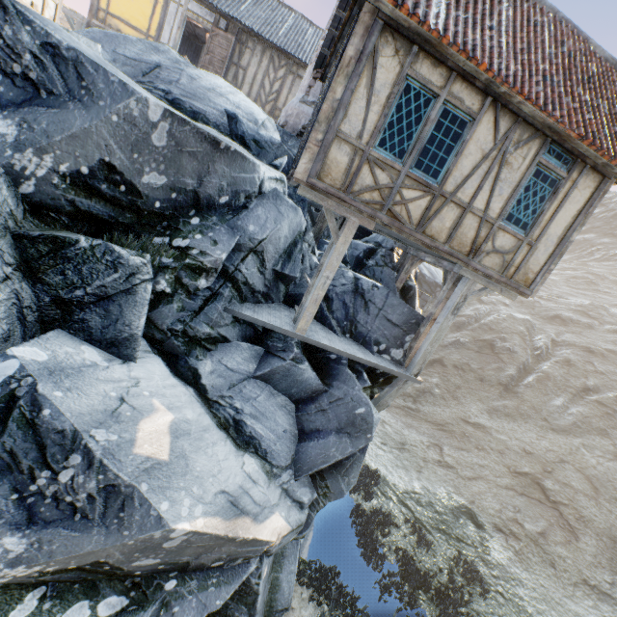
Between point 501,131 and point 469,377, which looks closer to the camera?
point 501,131

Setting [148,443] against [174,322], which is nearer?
[148,443]

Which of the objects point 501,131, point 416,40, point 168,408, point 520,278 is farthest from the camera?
point 520,278

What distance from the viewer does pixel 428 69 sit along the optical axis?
5.62 m

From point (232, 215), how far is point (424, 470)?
15.6m

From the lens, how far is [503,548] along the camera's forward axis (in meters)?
12.5

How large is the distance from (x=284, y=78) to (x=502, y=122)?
13.3 m

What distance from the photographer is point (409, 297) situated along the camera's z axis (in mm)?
11148

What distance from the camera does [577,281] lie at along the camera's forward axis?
53344 mm

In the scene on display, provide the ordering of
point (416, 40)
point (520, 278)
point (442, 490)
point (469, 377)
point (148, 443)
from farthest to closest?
point (469, 377)
point (442, 490)
point (520, 278)
point (416, 40)
point (148, 443)

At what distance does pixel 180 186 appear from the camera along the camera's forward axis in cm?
549

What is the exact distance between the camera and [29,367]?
3531 mm

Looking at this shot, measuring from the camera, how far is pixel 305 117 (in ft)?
29.8

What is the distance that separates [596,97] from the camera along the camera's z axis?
22.4 feet

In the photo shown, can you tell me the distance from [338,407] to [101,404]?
16.7ft

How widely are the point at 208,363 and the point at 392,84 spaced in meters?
6.63

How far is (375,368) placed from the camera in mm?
8461

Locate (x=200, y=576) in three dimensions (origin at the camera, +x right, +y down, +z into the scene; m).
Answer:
(-1.92, 4.74, 5.46)

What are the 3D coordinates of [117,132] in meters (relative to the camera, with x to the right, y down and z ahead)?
(-2.68, -2.46, 4.32)

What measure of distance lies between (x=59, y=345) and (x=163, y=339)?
2.19 metres

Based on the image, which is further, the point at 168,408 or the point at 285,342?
the point at 285,342

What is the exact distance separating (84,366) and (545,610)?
16.4 metres

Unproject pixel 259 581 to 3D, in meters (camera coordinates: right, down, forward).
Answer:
(-1.01, 5.67, 6.39)
